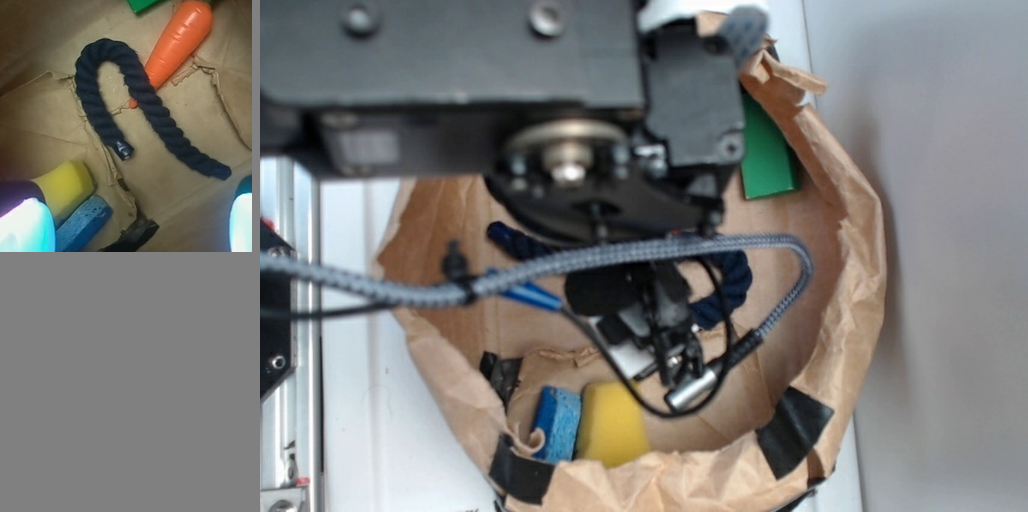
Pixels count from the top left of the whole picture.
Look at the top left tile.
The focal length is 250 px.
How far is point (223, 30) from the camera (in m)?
0.20
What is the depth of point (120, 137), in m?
0.19
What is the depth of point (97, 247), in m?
0.20
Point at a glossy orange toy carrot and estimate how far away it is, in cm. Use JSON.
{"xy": [180, 43], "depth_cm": 18.5}
